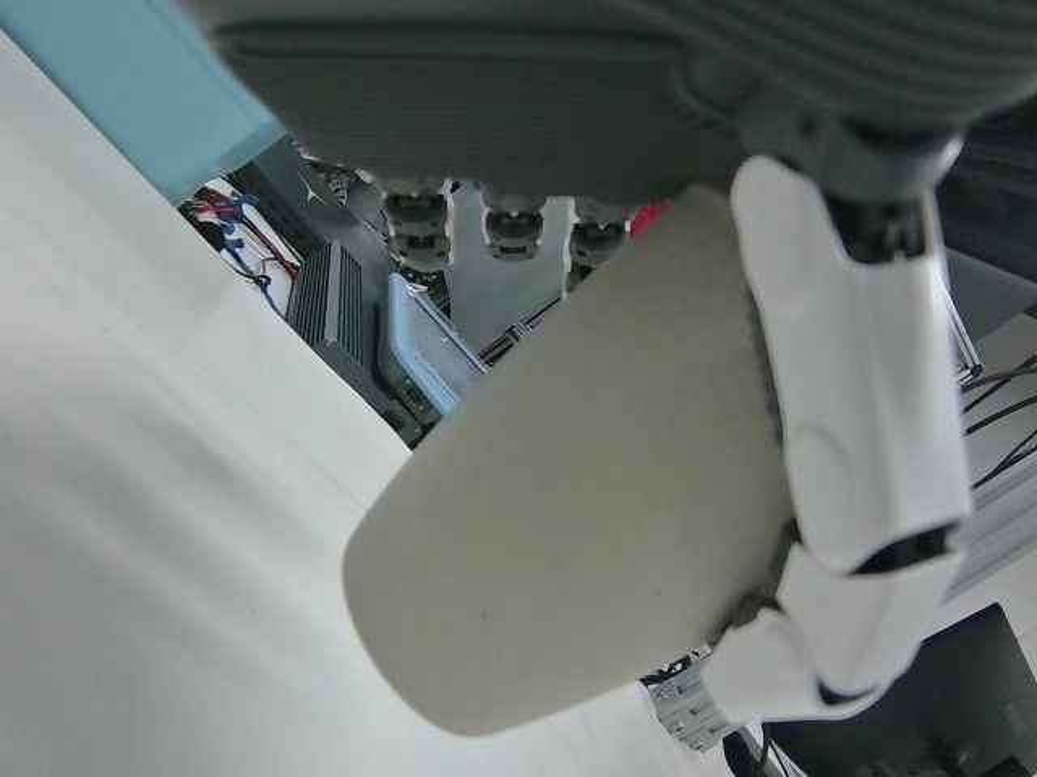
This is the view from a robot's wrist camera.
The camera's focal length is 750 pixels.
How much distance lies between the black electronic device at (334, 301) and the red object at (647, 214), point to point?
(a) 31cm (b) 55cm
b

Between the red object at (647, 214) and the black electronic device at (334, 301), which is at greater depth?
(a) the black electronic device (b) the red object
a

